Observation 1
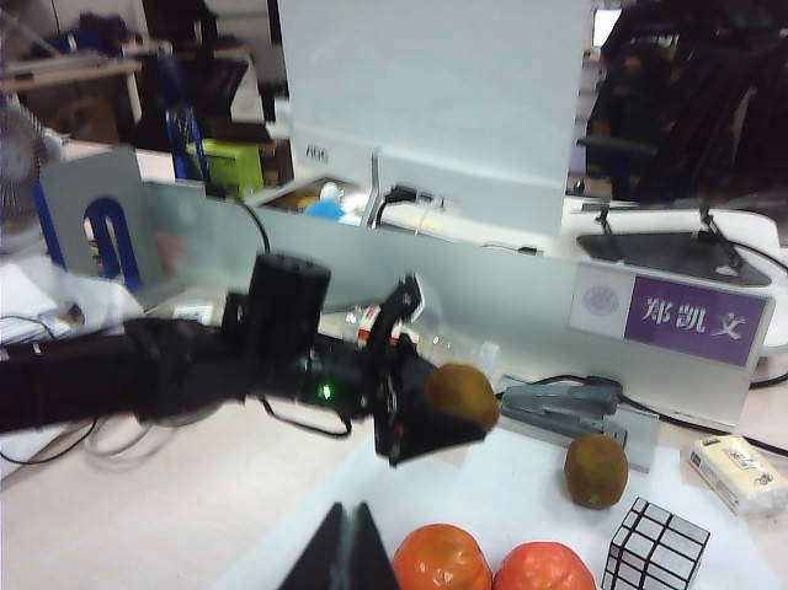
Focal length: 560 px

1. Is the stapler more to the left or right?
Right
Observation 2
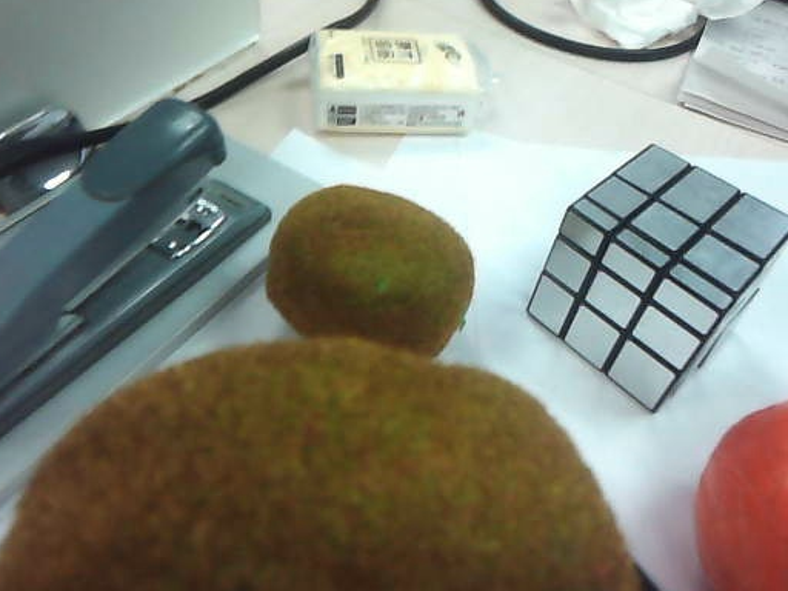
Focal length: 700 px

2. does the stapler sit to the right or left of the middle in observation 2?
Left
